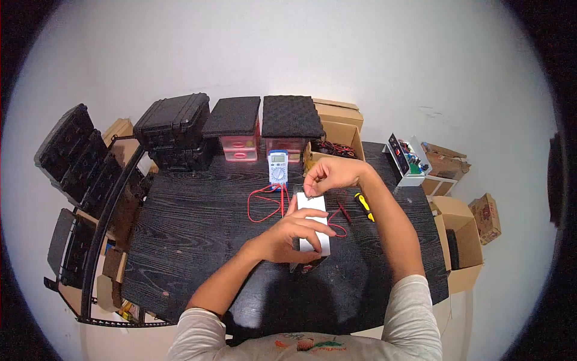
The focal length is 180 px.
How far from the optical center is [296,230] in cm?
31.5

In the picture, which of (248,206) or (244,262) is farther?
(248,206)

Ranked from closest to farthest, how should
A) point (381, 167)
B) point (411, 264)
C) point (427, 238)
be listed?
point (411, 264) → point (427, 238) → point (381, 167)

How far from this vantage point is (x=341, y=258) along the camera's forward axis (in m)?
0.506

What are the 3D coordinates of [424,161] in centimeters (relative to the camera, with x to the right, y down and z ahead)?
(63.2, -8.3, 62.7)

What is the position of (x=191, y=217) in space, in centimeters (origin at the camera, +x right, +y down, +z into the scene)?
(-30.6, 12.9, 57.2)

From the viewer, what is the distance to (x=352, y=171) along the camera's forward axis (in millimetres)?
347

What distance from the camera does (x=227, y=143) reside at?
0.670 metres

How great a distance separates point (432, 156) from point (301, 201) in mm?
1584

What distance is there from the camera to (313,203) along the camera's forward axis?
38.9cm

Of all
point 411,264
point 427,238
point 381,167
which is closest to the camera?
point 411,264

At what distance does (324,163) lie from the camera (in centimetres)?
37.3

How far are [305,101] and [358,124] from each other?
0.426 m

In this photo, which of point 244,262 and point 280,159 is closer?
point 244,262

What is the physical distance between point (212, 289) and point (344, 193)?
1.715ft

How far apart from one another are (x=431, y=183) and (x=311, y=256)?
1.776 meters

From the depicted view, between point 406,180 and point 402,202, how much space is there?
98mm

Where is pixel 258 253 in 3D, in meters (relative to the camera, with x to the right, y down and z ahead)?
(-0.042, 0.138, 0.325)

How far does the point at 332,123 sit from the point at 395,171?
35.2cm

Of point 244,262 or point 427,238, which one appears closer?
point 244,262

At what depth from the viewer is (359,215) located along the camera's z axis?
0.602 metres

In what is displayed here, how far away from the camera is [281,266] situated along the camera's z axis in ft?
1.565

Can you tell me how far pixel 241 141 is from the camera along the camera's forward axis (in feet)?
2.175
